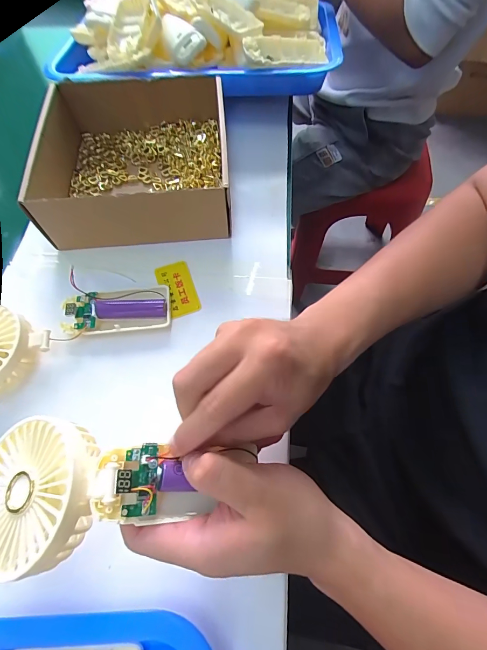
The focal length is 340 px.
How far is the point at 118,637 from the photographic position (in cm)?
20.9

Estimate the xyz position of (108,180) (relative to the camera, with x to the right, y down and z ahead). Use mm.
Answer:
(-170, -182, 421)

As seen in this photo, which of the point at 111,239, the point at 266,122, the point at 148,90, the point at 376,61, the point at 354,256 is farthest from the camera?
the point at 354,256

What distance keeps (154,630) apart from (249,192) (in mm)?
430

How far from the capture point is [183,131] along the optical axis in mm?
444

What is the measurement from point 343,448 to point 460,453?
132mm

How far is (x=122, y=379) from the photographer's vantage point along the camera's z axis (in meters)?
0.324

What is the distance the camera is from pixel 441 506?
11.43 inches

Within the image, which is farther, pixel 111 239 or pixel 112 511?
pixel 111 239

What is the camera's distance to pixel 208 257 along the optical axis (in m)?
0.377

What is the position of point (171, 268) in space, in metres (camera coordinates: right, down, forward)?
(-0.079, -0.062, 0.367)

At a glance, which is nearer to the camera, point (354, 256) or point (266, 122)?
point (266, 122)

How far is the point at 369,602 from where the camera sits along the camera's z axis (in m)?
0.202

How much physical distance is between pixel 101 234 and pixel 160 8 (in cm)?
36.1

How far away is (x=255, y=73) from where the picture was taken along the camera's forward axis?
40.3 cm

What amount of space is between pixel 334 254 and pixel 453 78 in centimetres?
68.0

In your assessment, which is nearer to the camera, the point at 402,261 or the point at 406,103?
the point at 402,261

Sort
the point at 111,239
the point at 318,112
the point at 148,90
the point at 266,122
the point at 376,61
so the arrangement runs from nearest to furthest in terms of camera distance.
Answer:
the point at 111,239 → the point at 148,90 → the point at 266,122 → the point at 376,61 → the point at 318,112

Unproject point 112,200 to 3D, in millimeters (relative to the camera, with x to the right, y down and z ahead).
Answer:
(-128, -121, 326)

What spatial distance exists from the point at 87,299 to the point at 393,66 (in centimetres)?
64.6

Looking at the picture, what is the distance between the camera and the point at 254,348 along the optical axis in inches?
7.69

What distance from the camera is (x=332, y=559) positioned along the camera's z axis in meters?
0.201
